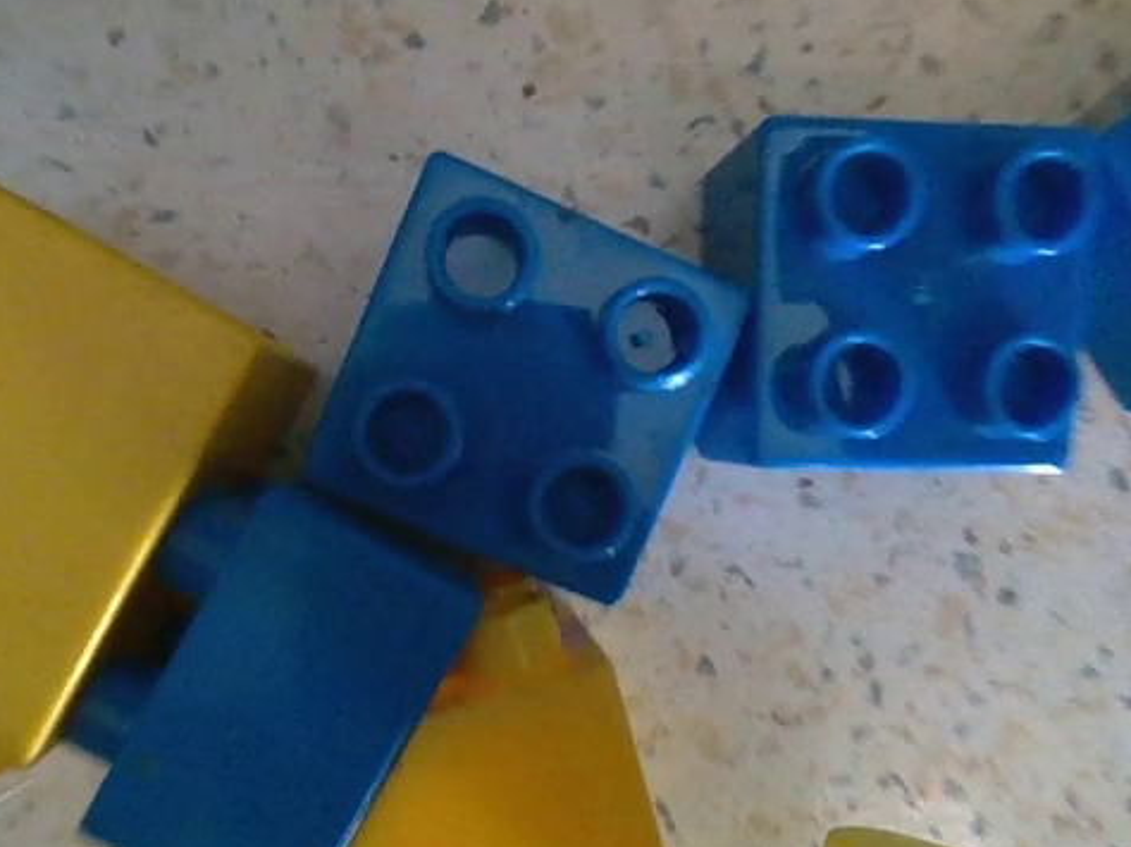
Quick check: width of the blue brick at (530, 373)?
Somewhere near 3.0 cm.
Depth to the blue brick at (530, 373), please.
Roughly 8.0 cm from the viewpoint.
